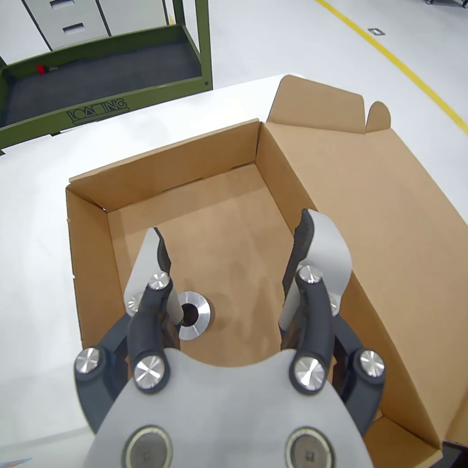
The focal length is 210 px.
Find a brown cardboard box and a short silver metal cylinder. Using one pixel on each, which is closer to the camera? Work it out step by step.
Brown cardboard box: at (225, 196), depth: about 27.0 cm
Short silver metal cylinder: at (195, 307), depth: about 18.0 cm
Comparison: 18.0 < 27.0
Closer: short silver metal cylinder
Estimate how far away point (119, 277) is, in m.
0.233
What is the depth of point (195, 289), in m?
0.228
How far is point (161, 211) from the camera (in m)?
0.262
